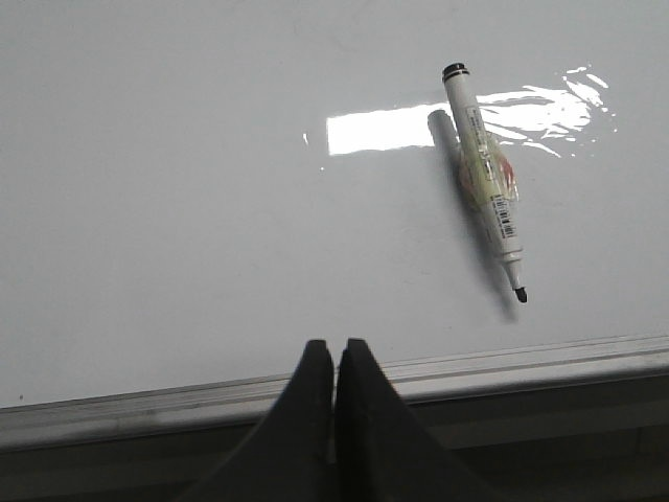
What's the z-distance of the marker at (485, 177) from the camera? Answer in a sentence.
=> Relative to the camera, the marker at (485, 177) sits at a depth of 28.5 centimeters.
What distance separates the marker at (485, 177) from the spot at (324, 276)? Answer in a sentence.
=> Going straight from the marker at (485, 177) to the spot at (324, 276) covers 10.5 centimeters.
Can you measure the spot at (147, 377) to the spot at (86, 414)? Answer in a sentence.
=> The straight-line distance between the spot at (147, 377) and the spot at (86, 414) is 3.3 centimeters.
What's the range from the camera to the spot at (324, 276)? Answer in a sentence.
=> In camera coordinates, the spot at (324, 276) has a depth of 28.8 centimeters.
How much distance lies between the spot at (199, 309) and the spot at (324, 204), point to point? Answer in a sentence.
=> The segment joining the spot at (199, 309) and the spot at (324, 204) has a length of 9.2 centimeters.
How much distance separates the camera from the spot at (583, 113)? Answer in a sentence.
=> The distance from the camera to the spot at (583, 113) is 32.0 centimeters.
